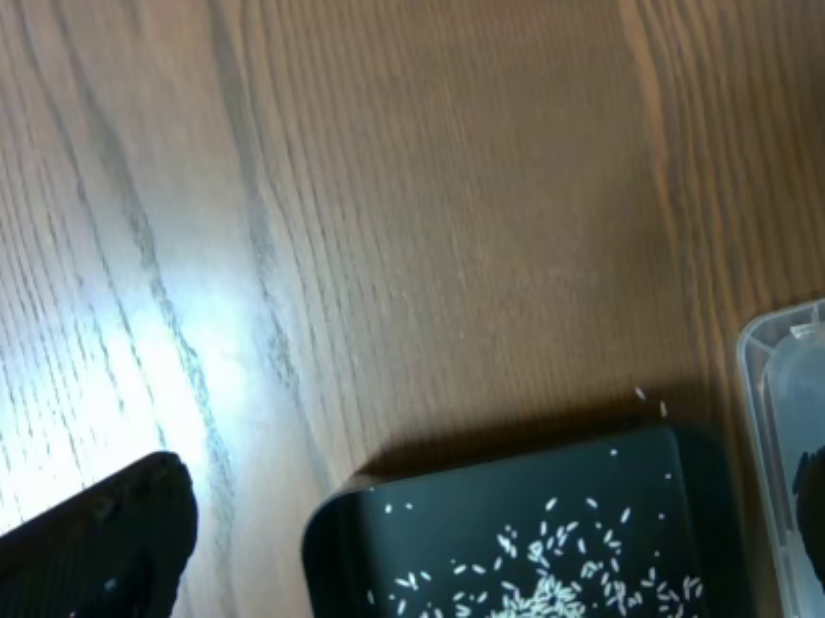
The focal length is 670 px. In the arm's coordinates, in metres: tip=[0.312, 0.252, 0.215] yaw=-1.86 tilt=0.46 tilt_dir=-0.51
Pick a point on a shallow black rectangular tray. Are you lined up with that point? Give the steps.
Shallow black rectangular tray: pixel (407, 528)
Where the gripper would land: (439, 317)
Gap right in the image ≈ -0.016 m
Gap up in the image ≈ -0.101 m
Image right, in the arm's axes = (cos(yaw), sin(yaw)) = (cos(-1.86), sin(-1.86)) = (-0.285, -0.958)
Image up, in the arm's axes = (-sin(yaw), cos(yaw)) = (0.958, -0.285)
Move = gap right × image right + gap up × image up = -0.016 × (-0.285, -0.958) + (-0.101) × (0.958, -0.285) = (-0.092, 0.044) m
Target = tip + move = (0.312, 0.252) + (-0.092, 0.044) = (0.220, 0.296) m
Distance to move = √((-0.092)² + 0.044²) = 0.102 m
Lined up (within 0.02 m)? 0.102 ≥ 0.02, so no
